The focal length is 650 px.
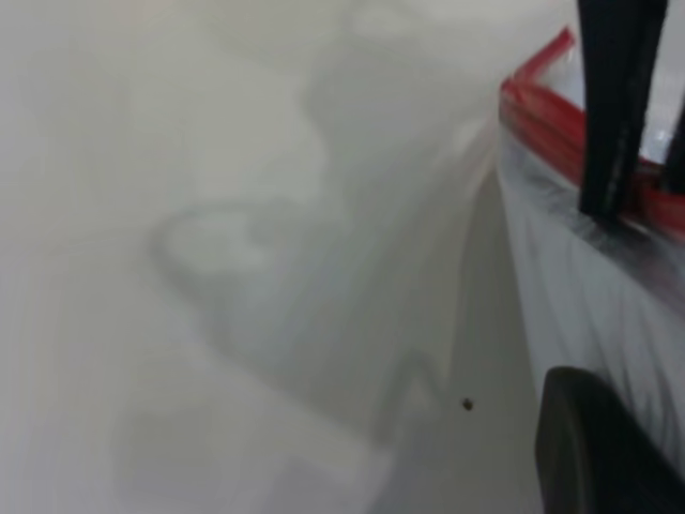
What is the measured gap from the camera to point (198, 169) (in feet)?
1.006

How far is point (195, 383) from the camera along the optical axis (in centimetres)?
24.8

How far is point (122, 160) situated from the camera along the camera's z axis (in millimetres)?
304

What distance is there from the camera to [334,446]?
240 mm

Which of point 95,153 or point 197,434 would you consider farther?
point 95,153

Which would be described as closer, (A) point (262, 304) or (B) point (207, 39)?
(A) point (262, 304)

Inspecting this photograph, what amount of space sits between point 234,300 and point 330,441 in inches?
2.79

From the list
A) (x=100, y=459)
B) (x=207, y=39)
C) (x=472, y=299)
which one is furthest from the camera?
(x=207, y=39)

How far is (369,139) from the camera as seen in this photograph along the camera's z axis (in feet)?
1.087

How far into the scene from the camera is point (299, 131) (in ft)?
1.078

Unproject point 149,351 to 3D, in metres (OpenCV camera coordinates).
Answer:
(-0.077, 0.033, 0.253)

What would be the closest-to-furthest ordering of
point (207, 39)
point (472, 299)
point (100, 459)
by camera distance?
point (100, 459) → point (472, 299) → point (207, 39)

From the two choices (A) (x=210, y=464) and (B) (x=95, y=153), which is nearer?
(A) (x=210, y=464)

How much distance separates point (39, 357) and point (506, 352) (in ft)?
0.596

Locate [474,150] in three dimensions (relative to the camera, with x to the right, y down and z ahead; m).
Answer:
(0.064, -0.058, 0.335)

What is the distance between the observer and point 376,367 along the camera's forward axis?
26.1 centimetres

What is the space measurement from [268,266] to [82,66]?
0.150 metres

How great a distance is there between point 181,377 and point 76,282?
0.199 ft

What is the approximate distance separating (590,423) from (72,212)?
244 mm

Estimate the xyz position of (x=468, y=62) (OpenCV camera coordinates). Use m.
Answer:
(0.067, -0.114, 0.372)

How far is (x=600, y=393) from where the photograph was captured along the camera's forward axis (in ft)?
0.371

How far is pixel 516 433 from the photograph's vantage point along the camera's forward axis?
0.829 feet

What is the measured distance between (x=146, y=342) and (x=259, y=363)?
4.4 cm
